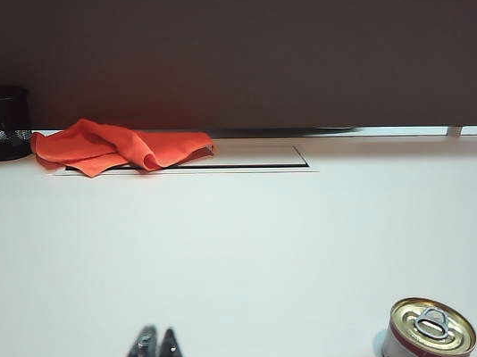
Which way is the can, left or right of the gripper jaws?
Right.

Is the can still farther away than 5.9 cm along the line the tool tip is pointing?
Yes.

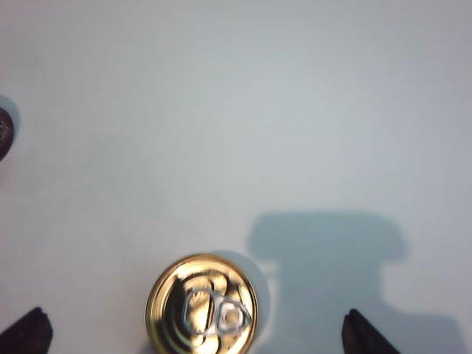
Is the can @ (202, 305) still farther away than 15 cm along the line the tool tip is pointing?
No.

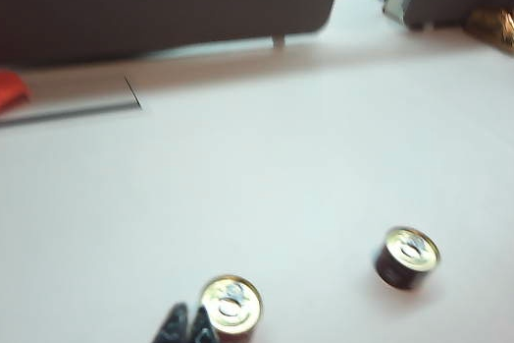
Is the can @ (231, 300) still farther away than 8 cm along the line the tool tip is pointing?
Yes.

